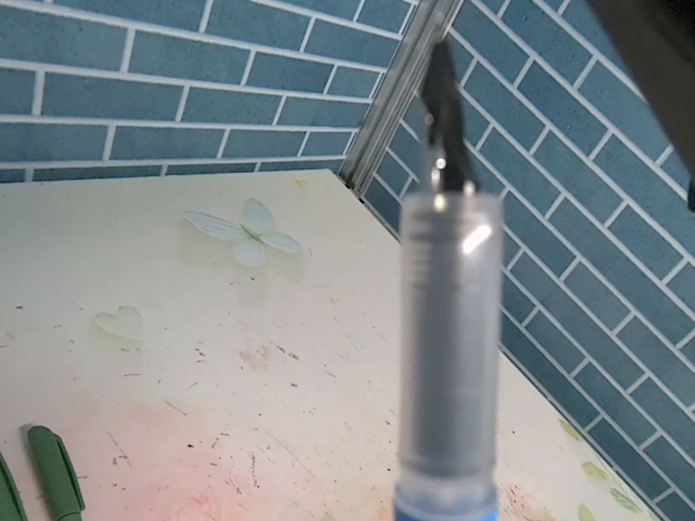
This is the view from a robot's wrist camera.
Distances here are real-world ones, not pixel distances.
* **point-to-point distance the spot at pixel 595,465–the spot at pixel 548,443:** 7.2 cm
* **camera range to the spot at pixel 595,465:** 57.1 cm
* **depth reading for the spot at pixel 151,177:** 58.9 cm
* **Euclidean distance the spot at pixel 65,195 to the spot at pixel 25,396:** 19.8 cm
